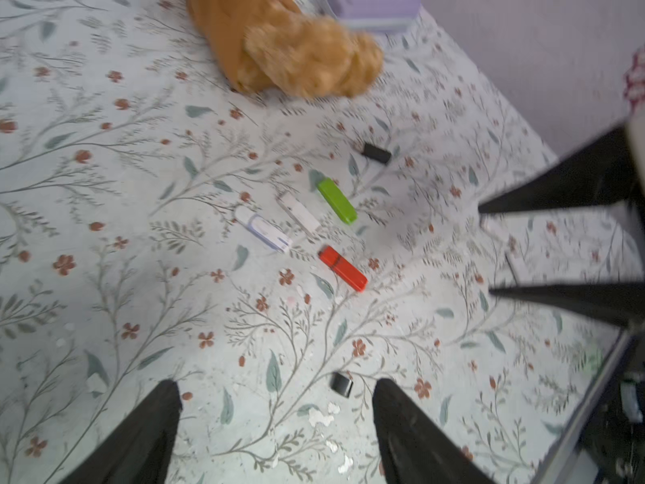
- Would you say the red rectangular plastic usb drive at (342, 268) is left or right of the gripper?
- right
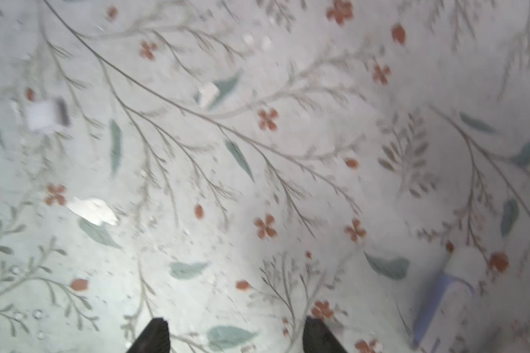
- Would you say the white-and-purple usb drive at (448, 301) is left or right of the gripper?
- right
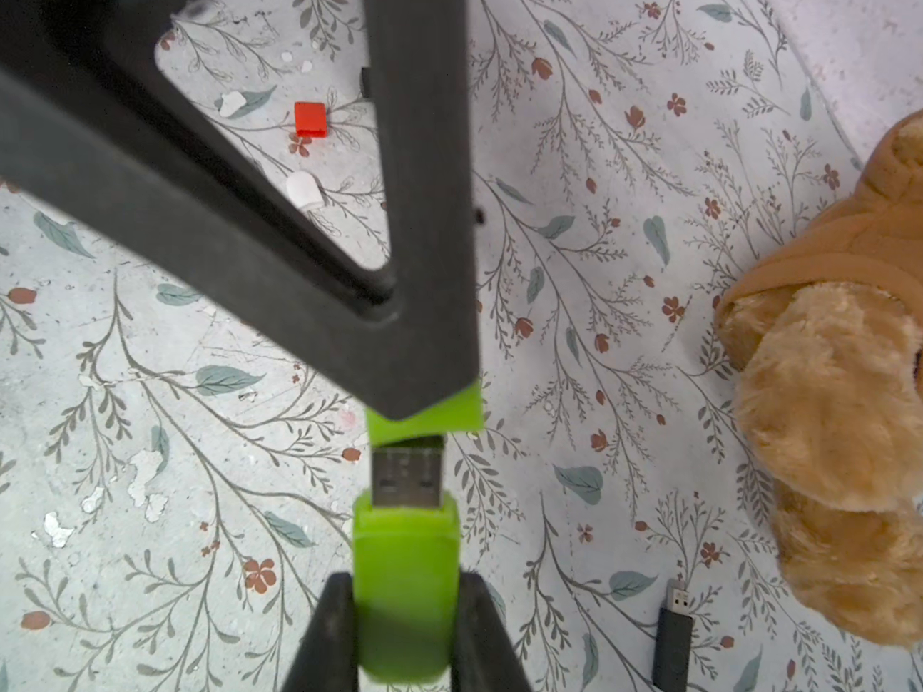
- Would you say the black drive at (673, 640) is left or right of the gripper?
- right
